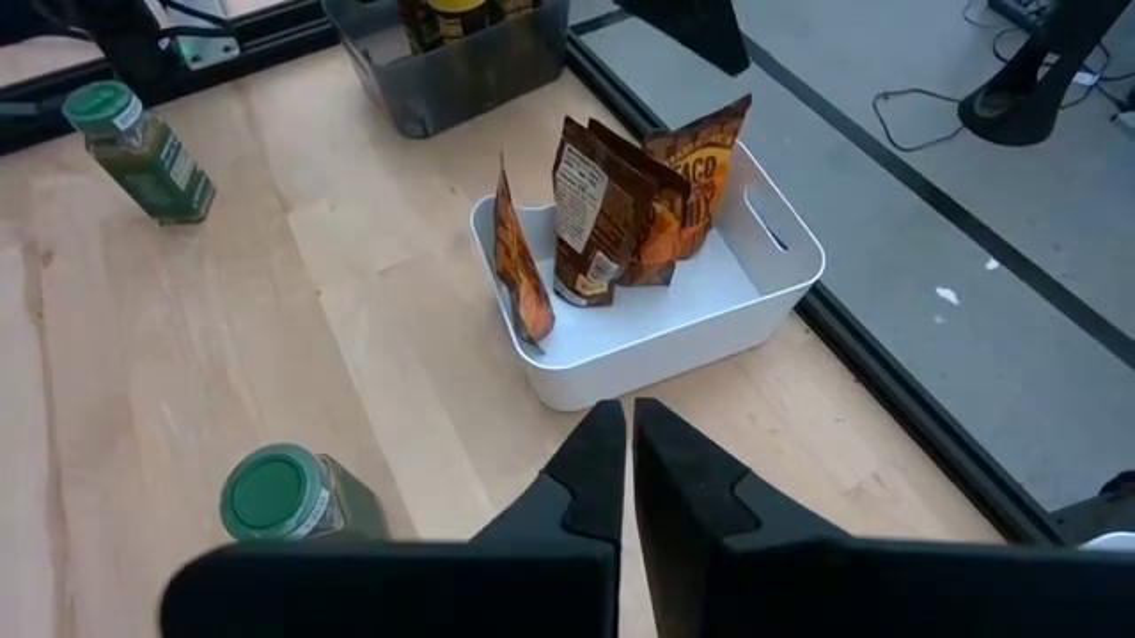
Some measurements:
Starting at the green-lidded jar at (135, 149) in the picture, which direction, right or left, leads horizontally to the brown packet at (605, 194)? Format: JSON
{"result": "right"}

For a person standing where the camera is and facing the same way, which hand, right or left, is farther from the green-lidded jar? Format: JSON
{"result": "right"}

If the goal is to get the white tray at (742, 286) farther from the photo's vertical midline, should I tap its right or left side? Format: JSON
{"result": "left"}

